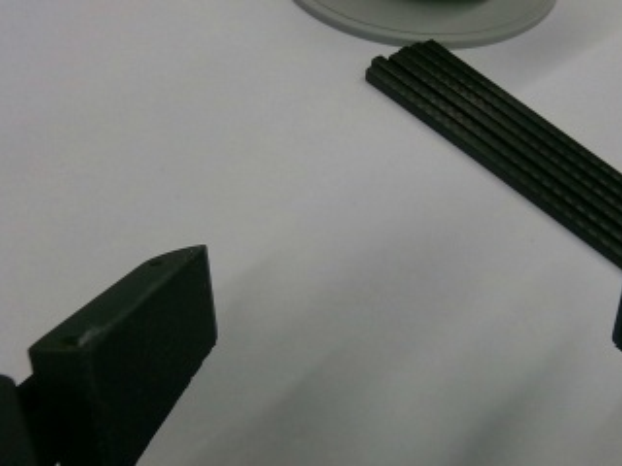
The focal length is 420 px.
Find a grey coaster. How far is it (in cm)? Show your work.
Location: (463, 24)
Opposite edges: (329, 23), (535, 23)
Size in pixels = 535 - 329 = 206 px
True size ≈ 10.3 cm
Distance = focal length · true size / size in pixels = 420 · 10.3 / 206 = 21.0 cm
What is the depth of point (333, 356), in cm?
12.3
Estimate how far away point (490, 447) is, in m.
0.112
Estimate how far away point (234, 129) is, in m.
0.167
